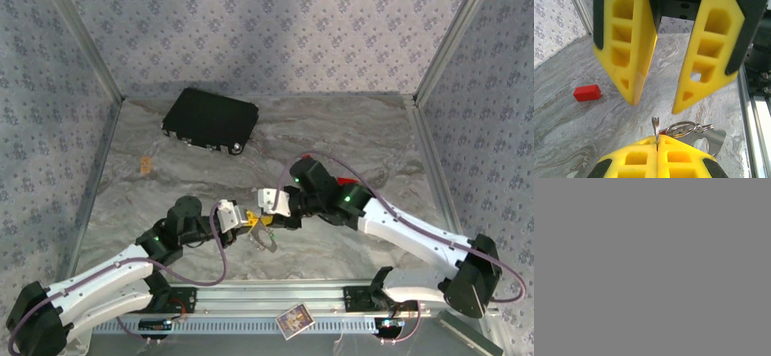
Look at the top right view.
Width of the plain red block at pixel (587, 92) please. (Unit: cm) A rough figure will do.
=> Approximately 4 centimetres.
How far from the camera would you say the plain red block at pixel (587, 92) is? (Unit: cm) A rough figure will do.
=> The plain red block at pixel (587, 92) sits about 38 centimetres away.
